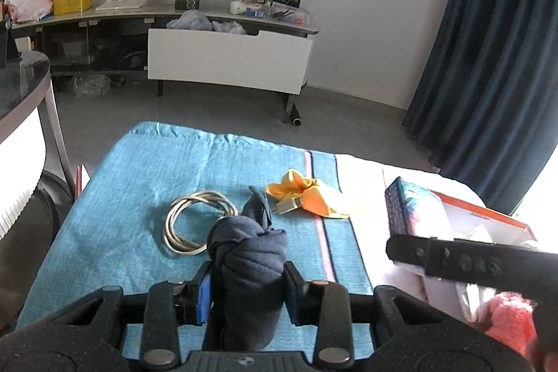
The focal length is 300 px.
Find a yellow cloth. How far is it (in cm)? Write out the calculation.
Location: (320, 199)
Endpoints: (305, 209), (316, 178)
Size in the image = sqrt((316 - 305)**2 + (209 - 178)**2) = 33 px
True size ~ 3.2 cm
Distance from the camera = focal length * true size / size in the image = 300 * 3.2 / 33 = 29.1 cm
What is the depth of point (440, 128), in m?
1.163
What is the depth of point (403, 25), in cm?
115.1
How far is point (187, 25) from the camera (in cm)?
87.0
